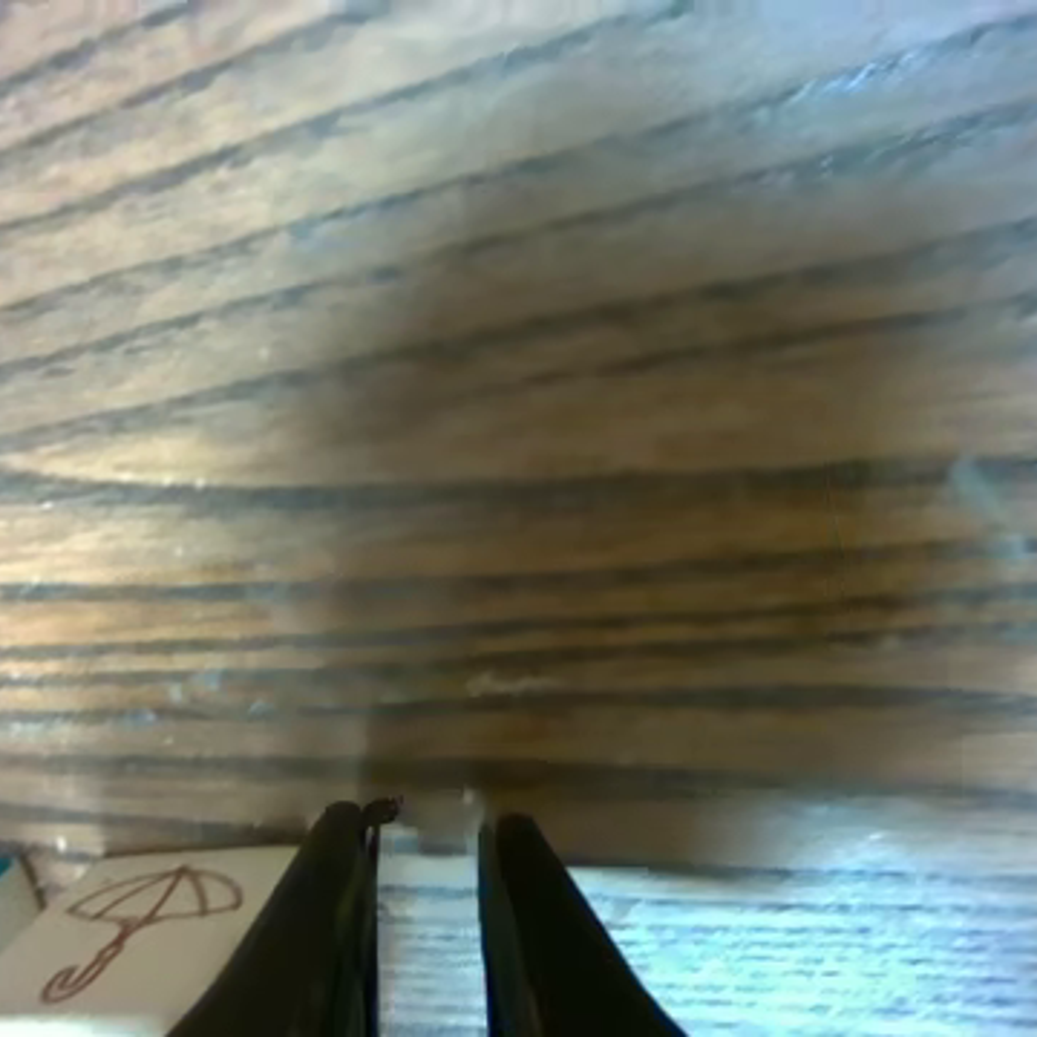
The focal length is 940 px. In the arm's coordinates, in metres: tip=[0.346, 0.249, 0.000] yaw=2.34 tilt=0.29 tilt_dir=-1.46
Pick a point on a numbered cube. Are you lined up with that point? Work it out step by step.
Numbered cube: at (128, 946)
Spot straight below the gripper: (472, 813)
Gap right in the picture ≈ -0.031 m
Gap up in the picture ≈ -0.009 m
Picture right, in the arm's axes = (cos(yaw), sin(yaw)) = (cos(2.34), sin(2.34)) = (-0.696, 0.718)
Picture up, in the arm's axes = (-sin(yaw), cos(yaw)) = (-0.718, -0.696)
Move = gap right · picture right + gap up · picture up = -0.031 · (-0.696, 0.718) + (-0.009) · (-0.718, -0.696) = (0.028, -0.016) m
New position = tip + move = (0.346, 0.249) + (0.028, -0.016) = (0.374, 0.233) m
Distance to move = √(0.028² + (-0.016)²) = 0.032 m
Lined up (within 0.02 m)? 0.032 ≥ 0.02, so no
